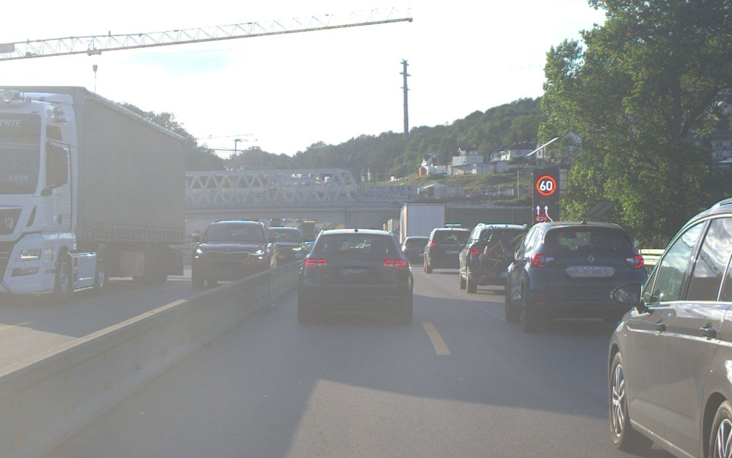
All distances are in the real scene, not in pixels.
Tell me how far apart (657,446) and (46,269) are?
19.3 metres

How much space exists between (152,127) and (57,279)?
9.03 meters

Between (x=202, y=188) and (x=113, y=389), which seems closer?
(x=113, y=389)

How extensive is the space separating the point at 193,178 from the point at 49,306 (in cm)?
1517

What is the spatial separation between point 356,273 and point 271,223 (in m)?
17.3

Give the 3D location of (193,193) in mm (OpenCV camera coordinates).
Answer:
(-4726, -968, 41232)

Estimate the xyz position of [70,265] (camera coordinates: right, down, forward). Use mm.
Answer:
(-5290, 645, 27002)

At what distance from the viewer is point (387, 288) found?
20.9m

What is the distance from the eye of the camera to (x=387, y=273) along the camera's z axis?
20.8m

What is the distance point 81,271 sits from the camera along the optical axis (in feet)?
91.1

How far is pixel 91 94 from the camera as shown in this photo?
2949cm

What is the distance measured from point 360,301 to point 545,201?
55.3 m

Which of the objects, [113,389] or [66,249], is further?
[66,249]

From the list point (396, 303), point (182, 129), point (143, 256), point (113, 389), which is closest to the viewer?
point (113, 389)

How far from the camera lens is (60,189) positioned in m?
26.7

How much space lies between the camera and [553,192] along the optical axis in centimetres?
7544

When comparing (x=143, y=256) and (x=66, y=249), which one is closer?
(x=66, y=249)

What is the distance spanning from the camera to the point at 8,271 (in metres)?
26.9

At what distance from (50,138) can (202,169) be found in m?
16.0

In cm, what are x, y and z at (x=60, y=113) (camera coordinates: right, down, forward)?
(-549, -206, 2707)

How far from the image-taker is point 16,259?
26.9 metres

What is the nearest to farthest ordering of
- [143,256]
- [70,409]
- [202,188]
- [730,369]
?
[730,369] → [70,409] → [143,256] → [202,188]

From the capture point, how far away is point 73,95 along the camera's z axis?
2950 cm
